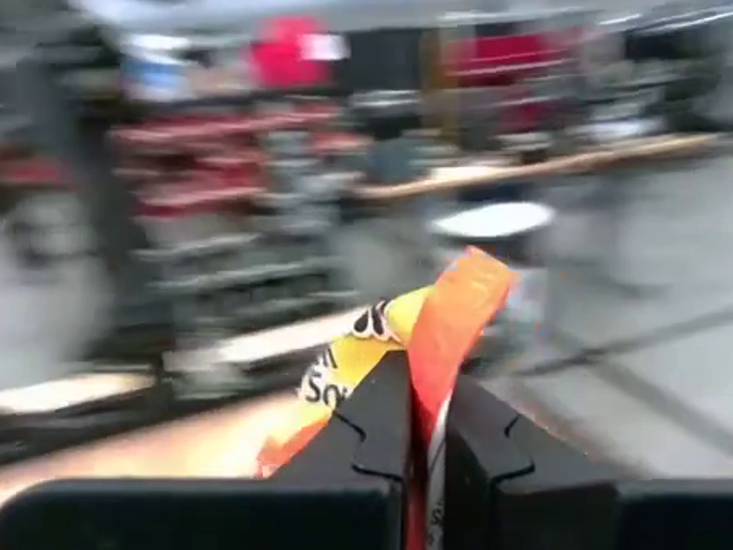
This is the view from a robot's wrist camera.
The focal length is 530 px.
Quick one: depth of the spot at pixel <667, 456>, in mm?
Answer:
1648
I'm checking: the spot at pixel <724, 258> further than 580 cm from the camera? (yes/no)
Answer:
no
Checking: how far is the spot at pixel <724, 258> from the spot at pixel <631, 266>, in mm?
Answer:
501
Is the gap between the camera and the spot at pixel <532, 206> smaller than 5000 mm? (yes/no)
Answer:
yes
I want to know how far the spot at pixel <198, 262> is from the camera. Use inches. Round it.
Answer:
86
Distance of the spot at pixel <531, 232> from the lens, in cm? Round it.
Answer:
210
